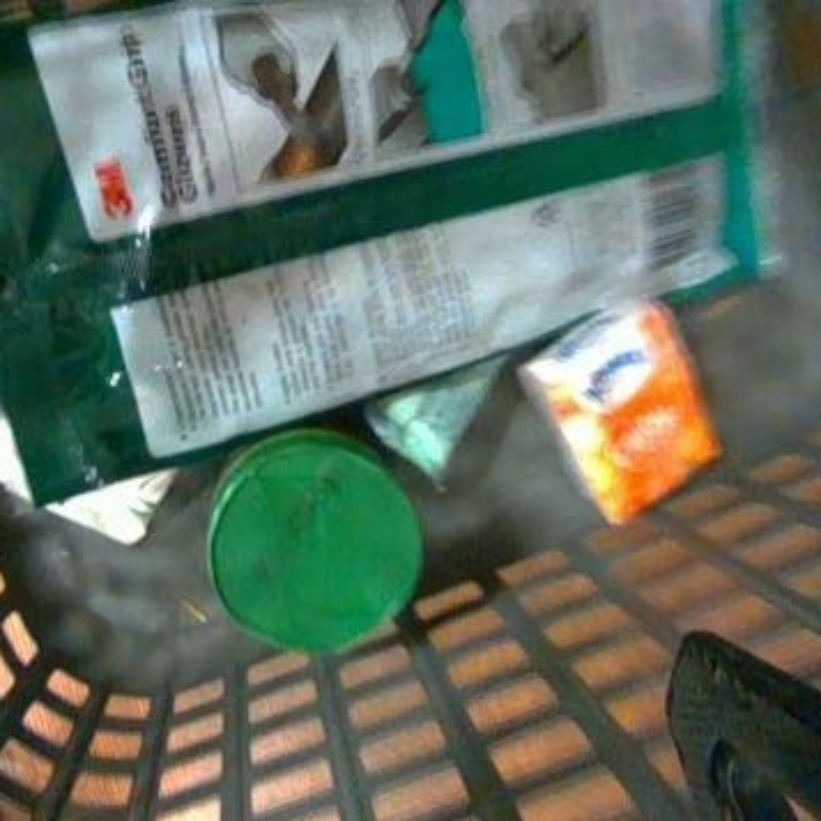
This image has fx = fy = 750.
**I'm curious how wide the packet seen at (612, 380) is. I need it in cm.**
6cm

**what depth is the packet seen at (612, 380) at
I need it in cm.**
29cm

